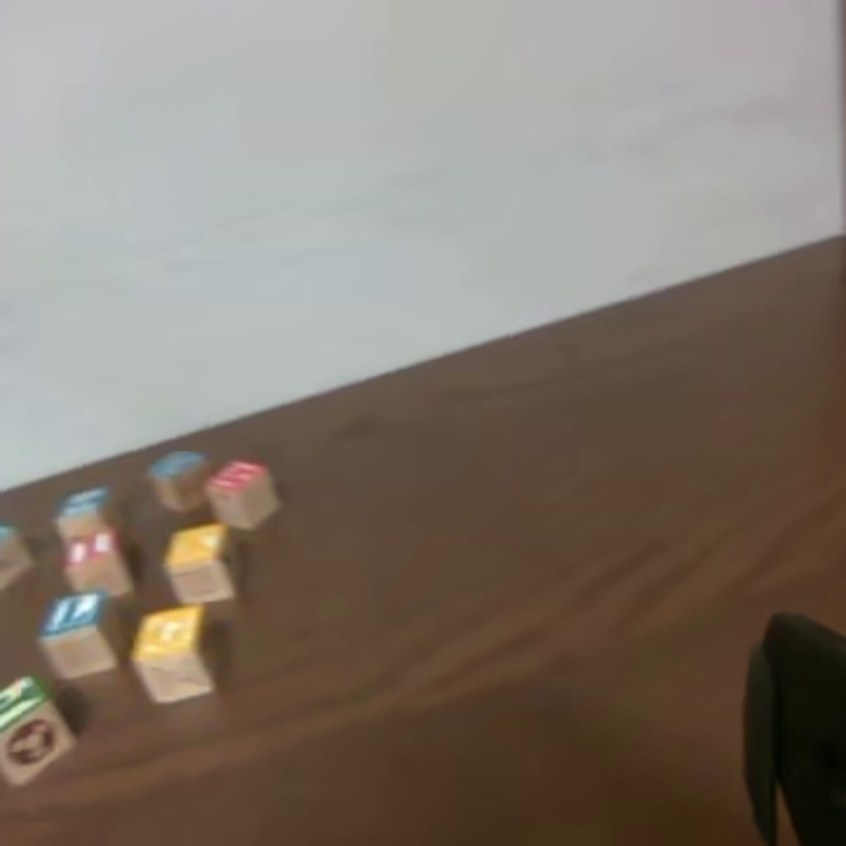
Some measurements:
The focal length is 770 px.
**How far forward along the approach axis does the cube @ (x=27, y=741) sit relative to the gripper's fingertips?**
about 17.8 cm

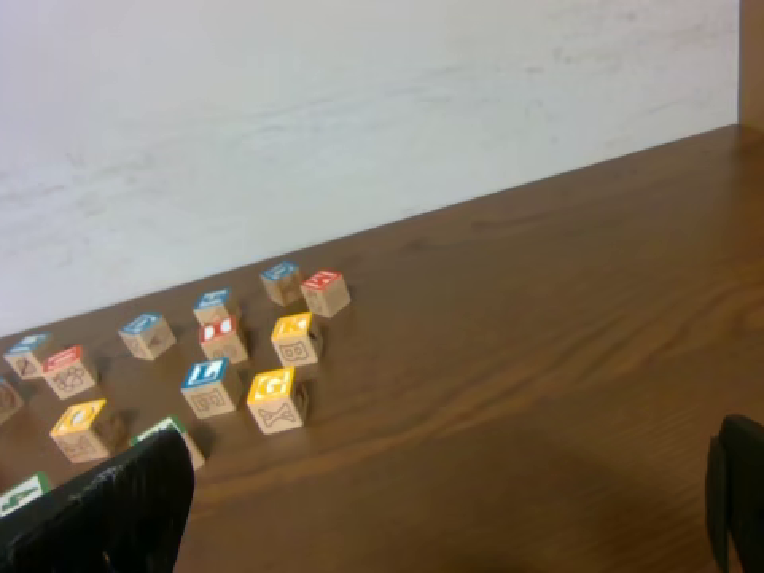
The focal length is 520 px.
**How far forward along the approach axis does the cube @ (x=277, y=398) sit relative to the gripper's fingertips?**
about 20.7 cm

